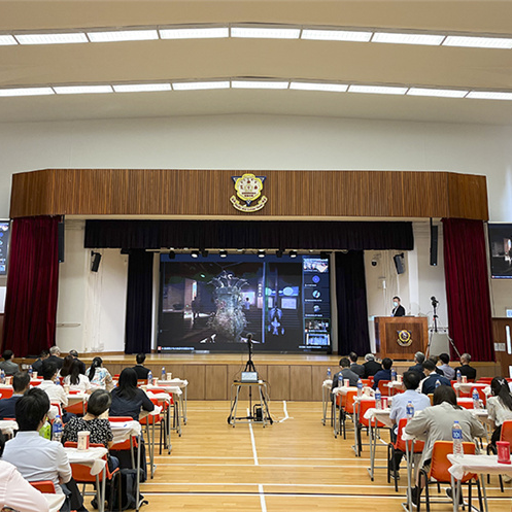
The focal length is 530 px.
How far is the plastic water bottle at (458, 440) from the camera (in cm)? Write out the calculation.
Edge pixels: (456, 420), (458, 454)
Actual span: about 25.8 cm
Apparent span = sqrt((458 - 456)^2 + (454 - 420)^2) = 34 px
Distance = focal length * actual span / apparent span = 530 * 25.8 / 34 = 402.2 cm
